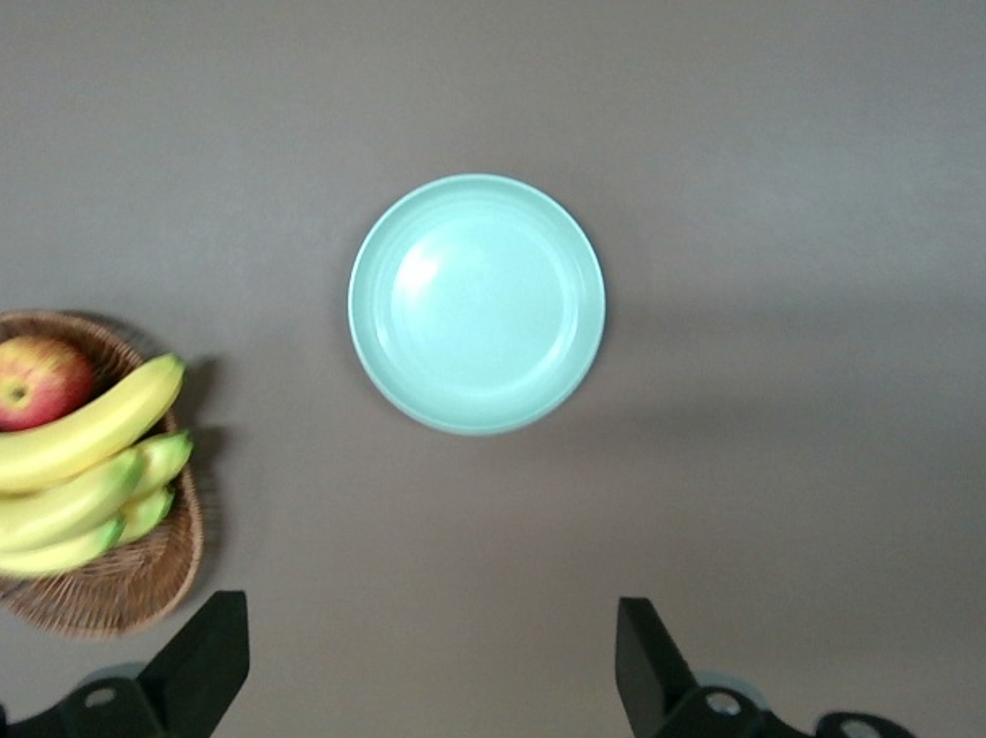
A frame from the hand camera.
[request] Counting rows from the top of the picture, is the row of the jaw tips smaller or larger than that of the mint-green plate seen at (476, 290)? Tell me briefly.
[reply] The row number is larger for the jaw tips.
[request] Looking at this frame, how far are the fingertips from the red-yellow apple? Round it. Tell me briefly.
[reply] Close to 43 centimeters.
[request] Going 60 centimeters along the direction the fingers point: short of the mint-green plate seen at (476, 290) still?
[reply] no
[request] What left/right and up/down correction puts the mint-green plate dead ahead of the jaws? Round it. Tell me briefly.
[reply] The move is 1 centimeter right and 12 centimeters up.
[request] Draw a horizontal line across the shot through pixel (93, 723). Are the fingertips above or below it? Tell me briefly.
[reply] In the shot, the fingertips are above pixel (93, 723).
